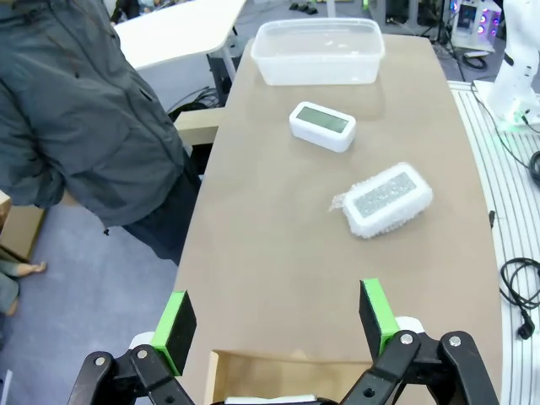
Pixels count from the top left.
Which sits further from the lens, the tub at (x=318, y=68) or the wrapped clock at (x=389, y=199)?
The tub.

